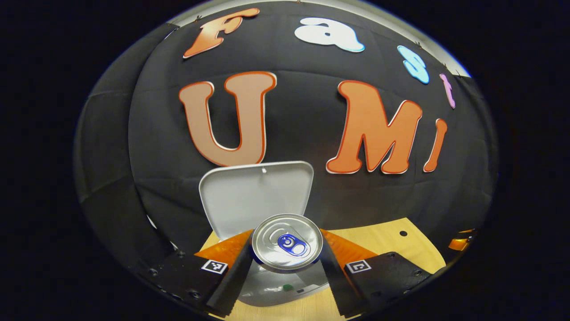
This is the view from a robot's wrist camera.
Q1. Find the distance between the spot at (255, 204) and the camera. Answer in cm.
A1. 25.9

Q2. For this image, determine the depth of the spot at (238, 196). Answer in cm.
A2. 23.1

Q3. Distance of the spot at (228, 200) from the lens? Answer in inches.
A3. 8.8

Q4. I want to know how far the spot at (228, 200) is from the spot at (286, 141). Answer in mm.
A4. 243

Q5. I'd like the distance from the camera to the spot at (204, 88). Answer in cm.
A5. 32.9

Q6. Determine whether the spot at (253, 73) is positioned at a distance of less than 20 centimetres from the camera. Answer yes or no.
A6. No.

